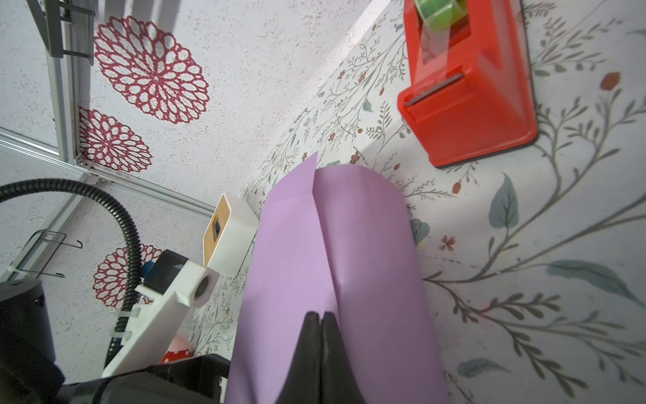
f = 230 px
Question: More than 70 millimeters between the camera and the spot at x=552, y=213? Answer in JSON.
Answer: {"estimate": true}

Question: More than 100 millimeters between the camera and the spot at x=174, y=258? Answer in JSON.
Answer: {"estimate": true}

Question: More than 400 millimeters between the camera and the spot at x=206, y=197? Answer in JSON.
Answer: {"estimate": true}

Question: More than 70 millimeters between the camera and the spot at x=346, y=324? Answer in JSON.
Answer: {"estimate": true}

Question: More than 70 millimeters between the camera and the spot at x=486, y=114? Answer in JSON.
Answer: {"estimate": true}

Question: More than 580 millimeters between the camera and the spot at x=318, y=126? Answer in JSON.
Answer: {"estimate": false}

